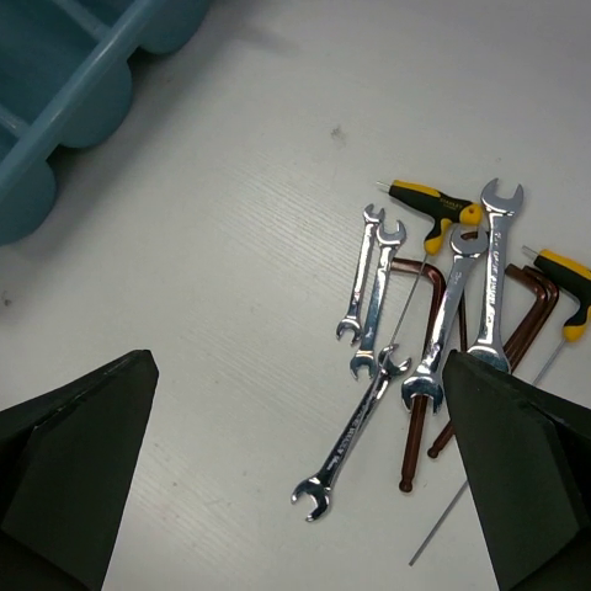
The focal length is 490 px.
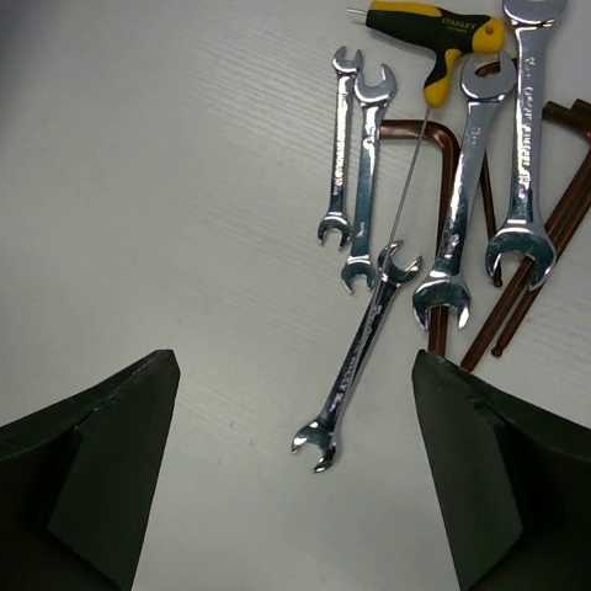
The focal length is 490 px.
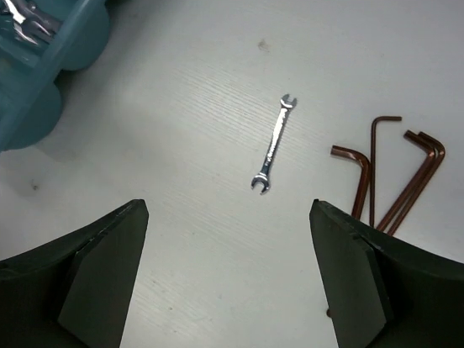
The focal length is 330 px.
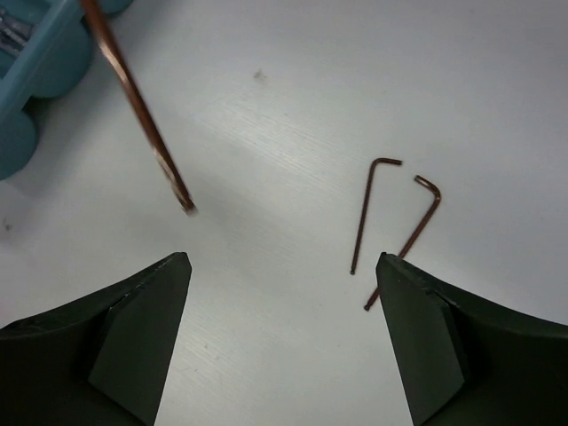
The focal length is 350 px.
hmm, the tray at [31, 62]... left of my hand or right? I'm going with left.
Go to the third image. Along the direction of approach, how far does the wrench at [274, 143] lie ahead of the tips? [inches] About 7.3 in.
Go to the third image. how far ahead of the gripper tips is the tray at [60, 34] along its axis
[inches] 10.4 in ahead.
